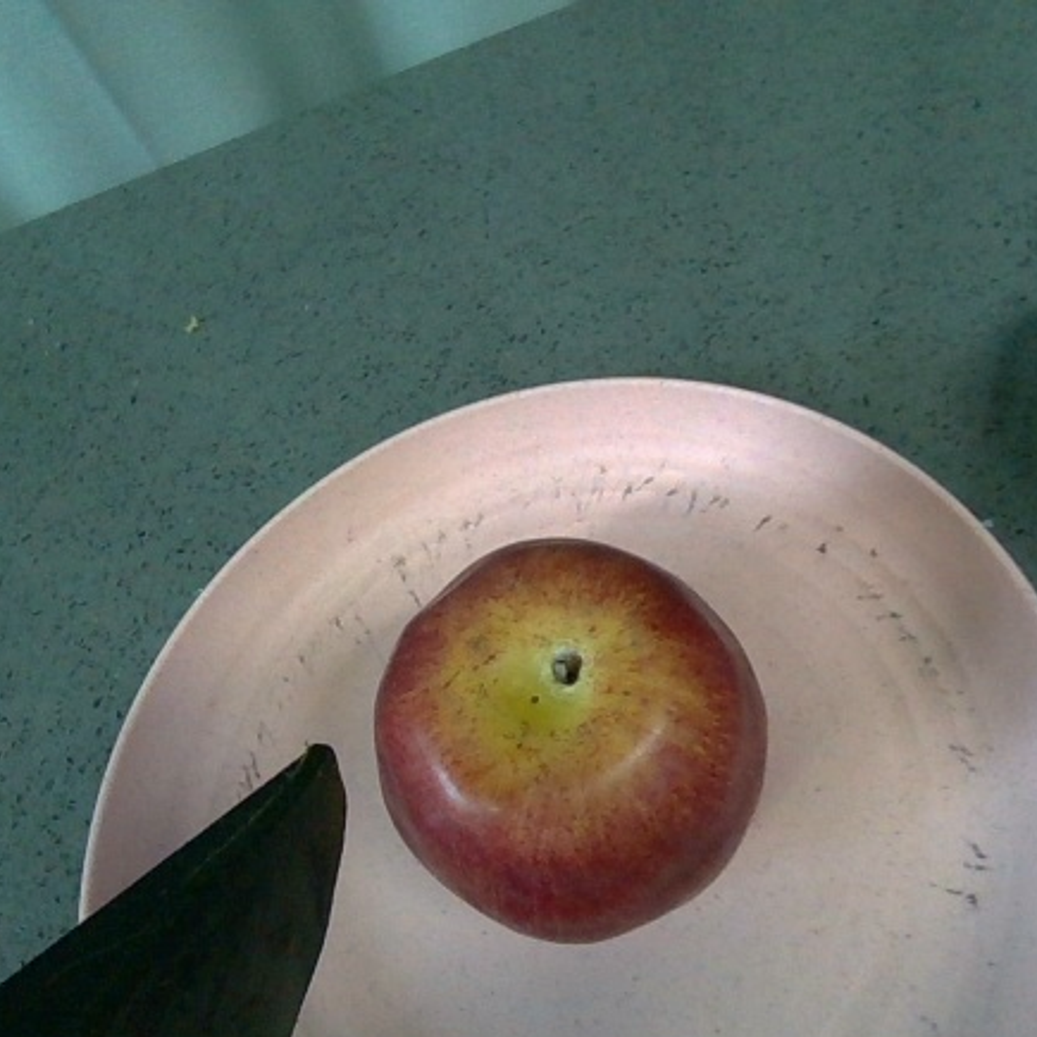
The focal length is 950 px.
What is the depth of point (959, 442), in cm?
27.9
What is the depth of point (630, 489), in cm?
27.5
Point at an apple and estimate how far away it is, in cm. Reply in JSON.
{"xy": [570, 721], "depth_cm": 16.3}
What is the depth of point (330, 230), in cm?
38.4
